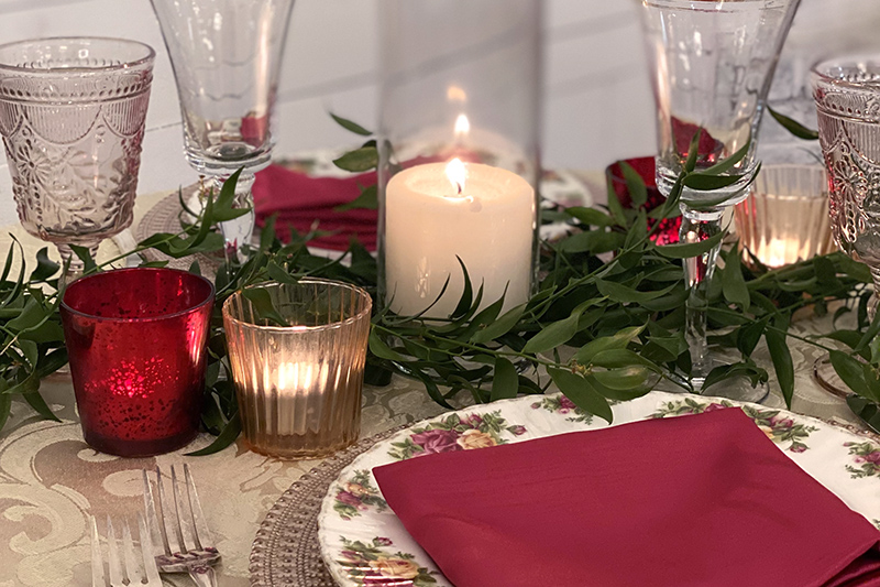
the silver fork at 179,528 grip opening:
0.9 inches
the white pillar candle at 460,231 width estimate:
3.0 inches
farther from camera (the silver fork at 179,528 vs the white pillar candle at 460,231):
the white pillar candle
